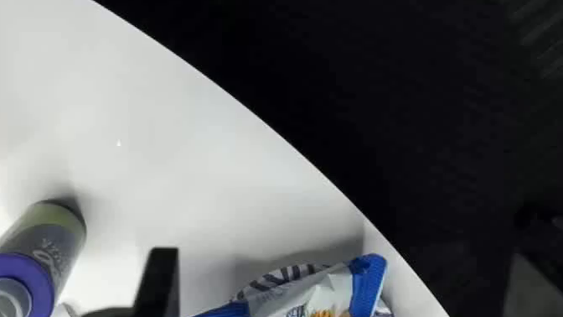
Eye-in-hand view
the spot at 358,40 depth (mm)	1199
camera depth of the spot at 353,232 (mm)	492
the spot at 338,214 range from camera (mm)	488
